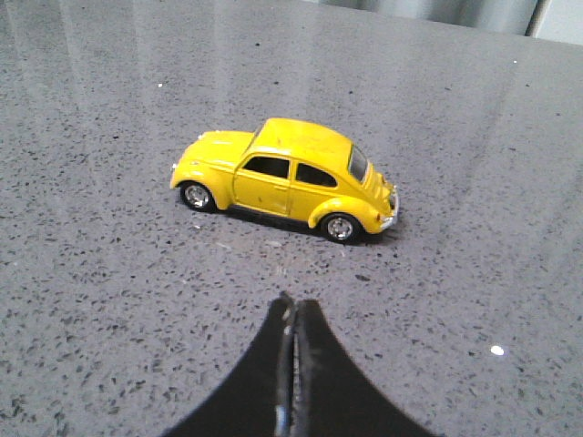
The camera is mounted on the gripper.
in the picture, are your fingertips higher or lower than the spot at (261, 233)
lower
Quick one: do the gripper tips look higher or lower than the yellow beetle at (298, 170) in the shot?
lower
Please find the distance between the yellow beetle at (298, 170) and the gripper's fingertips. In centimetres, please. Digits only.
9.3
